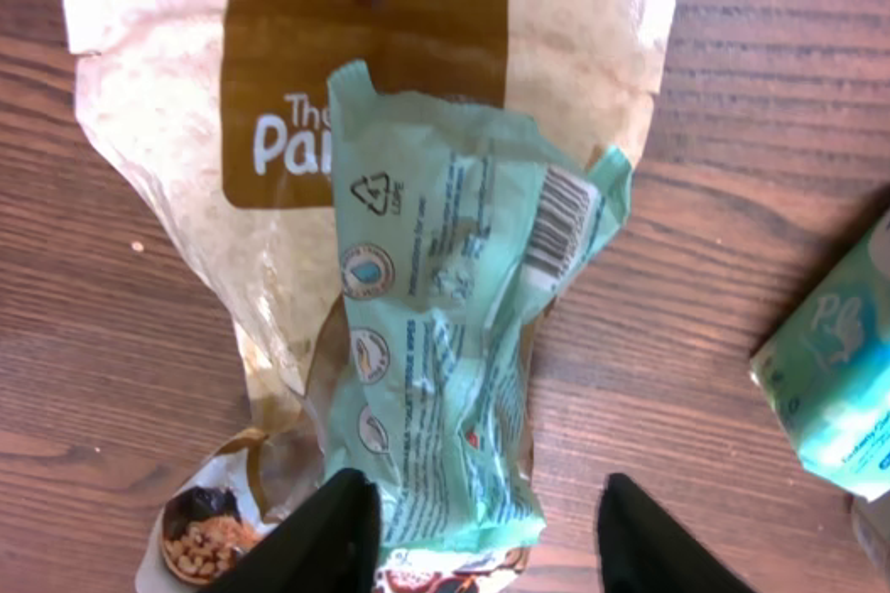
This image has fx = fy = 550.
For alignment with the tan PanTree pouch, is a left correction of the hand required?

yes

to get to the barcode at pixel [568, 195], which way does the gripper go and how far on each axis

21mm to the right / 39mm up / 55mm forward

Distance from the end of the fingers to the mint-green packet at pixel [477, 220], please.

58mm

